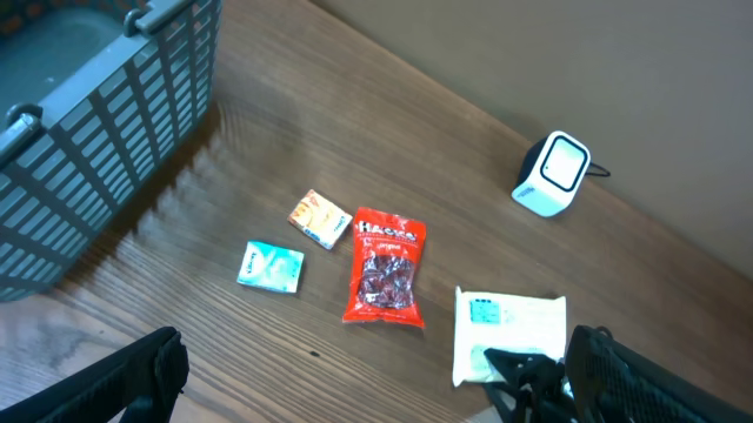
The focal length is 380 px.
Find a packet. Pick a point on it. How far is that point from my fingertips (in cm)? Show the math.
Where the fingertips would meet: at (373, 347), depth: about 9.5 cm
Packet: at (388, 235), depth: about 55.0 cm
Ahead = object depth - fingertip depth = 55.0 - 9.5 = 45.5 cm
Right of the fingertips: about 1.8 cm
Down from the fingertips: about 0.0 cm
Total distance = sqrt(ahead^2 + right^2 + down^2) = sqrt(45.5^2 + 1.8^2 + 0.0^2) = 45.5 cm
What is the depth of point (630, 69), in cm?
56.2
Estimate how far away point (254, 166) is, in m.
0.546
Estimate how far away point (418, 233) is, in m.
0.582
